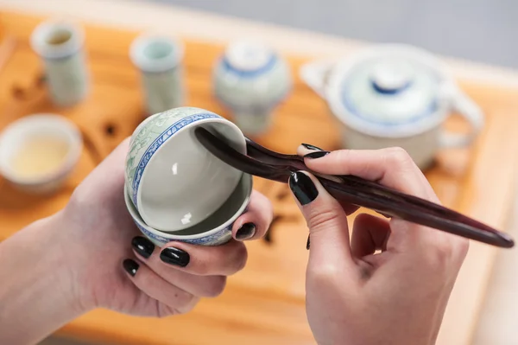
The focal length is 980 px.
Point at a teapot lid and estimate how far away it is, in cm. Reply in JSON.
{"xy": [390, 90], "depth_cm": 67.8}
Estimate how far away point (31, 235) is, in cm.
57.4
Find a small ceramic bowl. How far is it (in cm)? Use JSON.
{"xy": [205, 227], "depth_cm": 53.7}
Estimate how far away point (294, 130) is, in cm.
73.5
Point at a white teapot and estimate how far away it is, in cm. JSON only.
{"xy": [394, 101], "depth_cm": 67.8}
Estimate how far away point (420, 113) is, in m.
0.674
